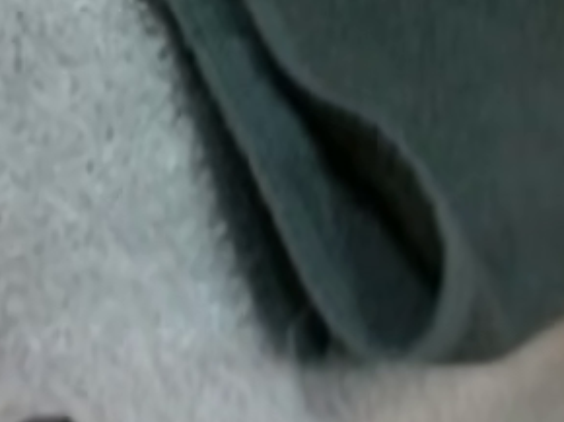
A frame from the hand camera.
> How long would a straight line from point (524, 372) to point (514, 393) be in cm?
0.7 cm
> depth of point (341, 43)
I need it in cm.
26.7 cm
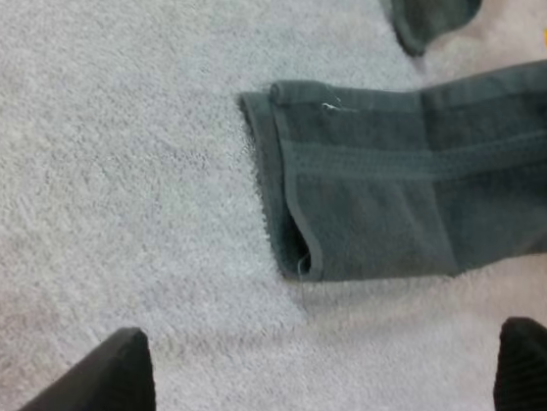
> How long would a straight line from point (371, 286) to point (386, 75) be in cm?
16.6 cm
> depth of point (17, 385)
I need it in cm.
25.4 cm
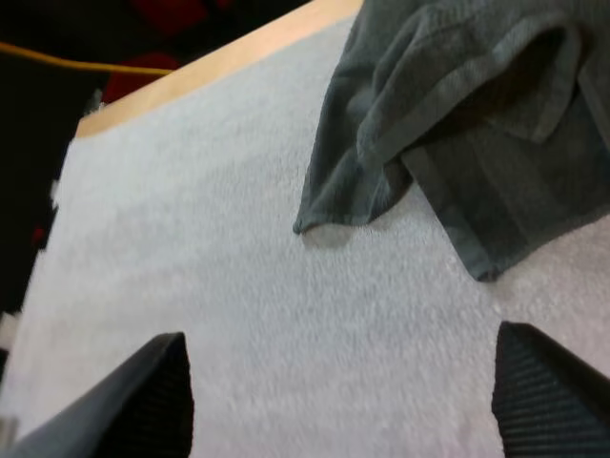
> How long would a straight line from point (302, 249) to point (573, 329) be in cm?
24.9 cm
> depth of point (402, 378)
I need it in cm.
42.5 cm
